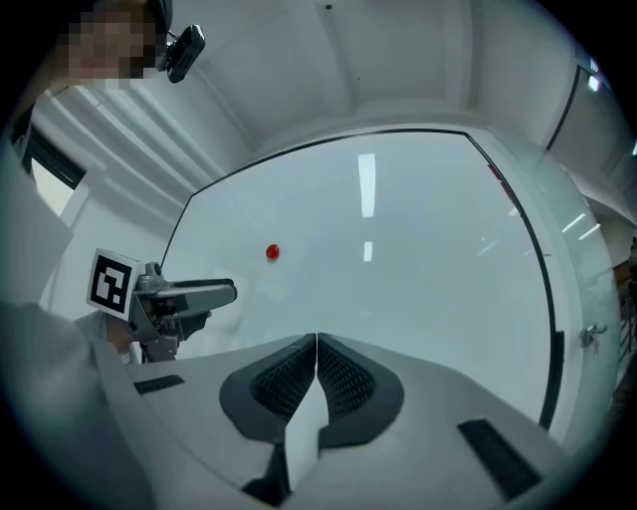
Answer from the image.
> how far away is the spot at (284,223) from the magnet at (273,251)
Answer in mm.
roughly 70mm
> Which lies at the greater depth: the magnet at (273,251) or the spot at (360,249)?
the magnet at (273,251)
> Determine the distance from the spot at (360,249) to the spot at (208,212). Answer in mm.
roughly 545mm
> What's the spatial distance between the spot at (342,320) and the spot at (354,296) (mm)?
roughly 40mm
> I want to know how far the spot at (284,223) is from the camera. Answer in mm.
roughly 319mm
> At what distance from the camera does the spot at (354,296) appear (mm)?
roughly 219mm
